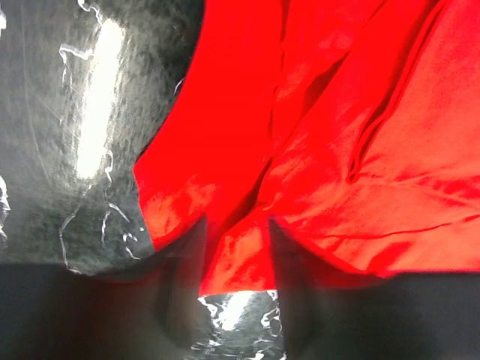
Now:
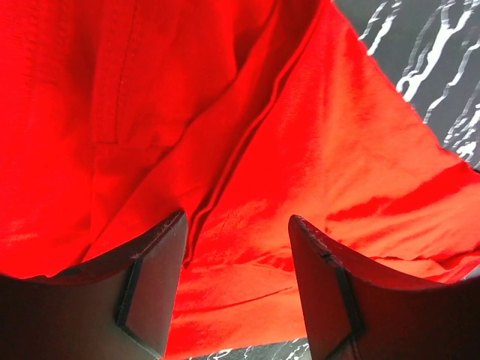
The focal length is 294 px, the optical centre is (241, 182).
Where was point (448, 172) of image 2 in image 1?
out of view
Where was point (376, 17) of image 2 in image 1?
out of view
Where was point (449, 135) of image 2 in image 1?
out of view
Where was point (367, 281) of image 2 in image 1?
on the gripper
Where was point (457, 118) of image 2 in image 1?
out of view
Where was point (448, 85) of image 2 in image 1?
out of view
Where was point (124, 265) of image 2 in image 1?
on the gripper
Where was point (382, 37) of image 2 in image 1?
out of view
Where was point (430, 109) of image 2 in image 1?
out of view
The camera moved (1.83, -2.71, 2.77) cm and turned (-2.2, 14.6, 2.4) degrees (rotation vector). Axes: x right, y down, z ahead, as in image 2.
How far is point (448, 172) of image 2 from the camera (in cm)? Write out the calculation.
Same point in image 1: out of view, so can't triangulate
Estimated depth ≈ 26.1 cm
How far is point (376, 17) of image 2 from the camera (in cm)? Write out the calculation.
Same point in image 1: out of view, so can't triangulate
Estimated depth ≈ 14.9 cm
